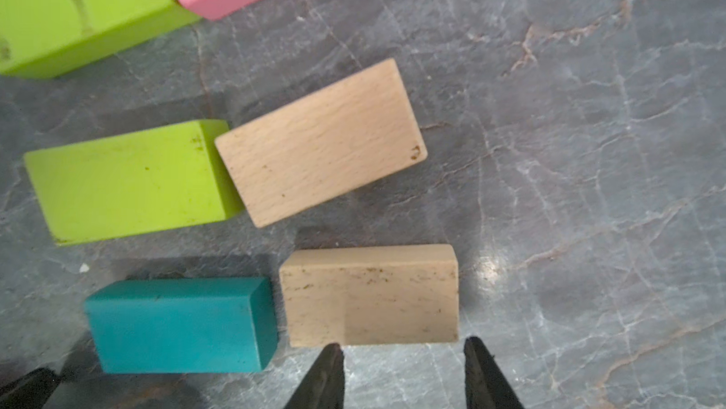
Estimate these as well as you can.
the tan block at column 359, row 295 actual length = 2.3 inches
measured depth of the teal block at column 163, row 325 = 4.3 inches
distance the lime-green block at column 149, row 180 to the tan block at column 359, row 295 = 3.0 inches
